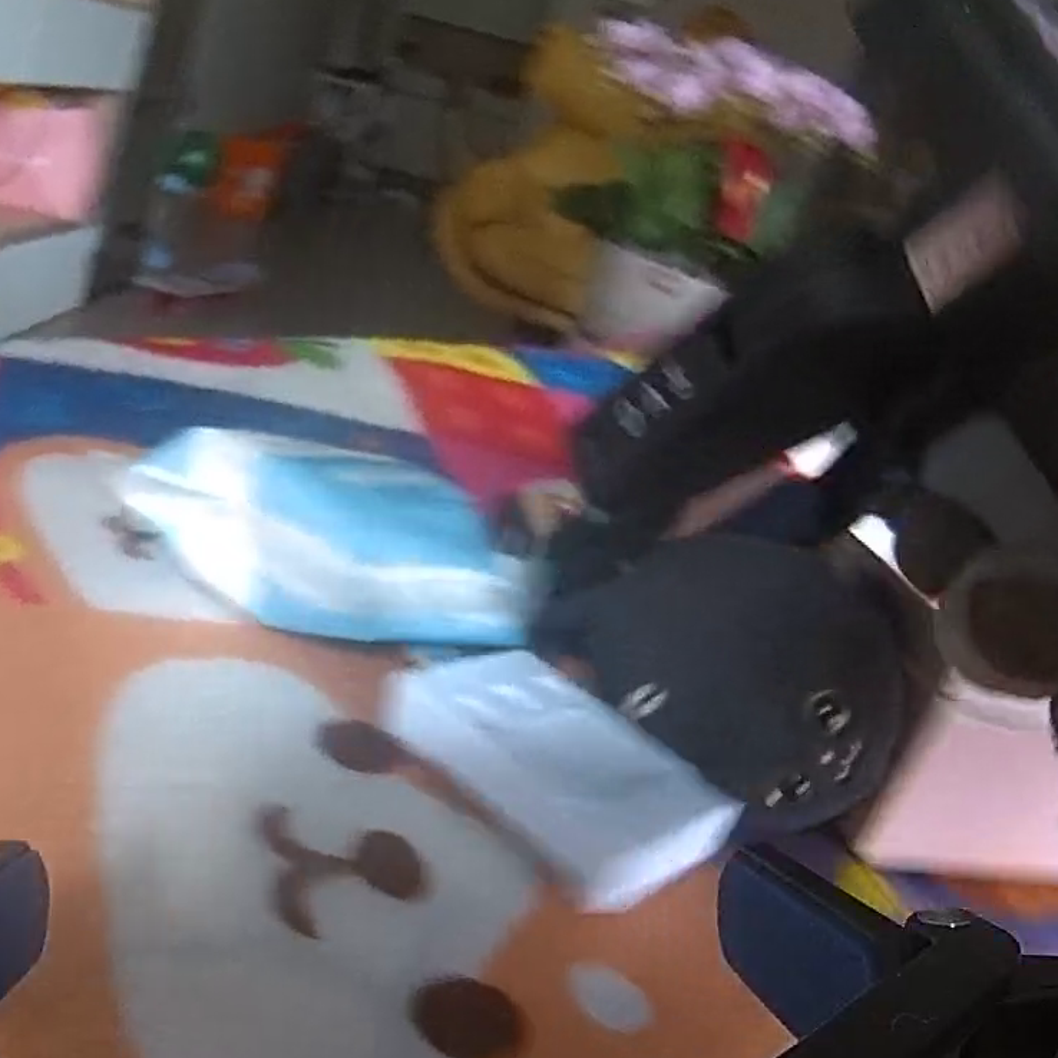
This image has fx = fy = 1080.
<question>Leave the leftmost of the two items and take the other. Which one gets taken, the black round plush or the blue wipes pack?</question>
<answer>The black round plush.</answer>
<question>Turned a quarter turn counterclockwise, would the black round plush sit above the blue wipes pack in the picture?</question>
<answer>Yes.</answer>
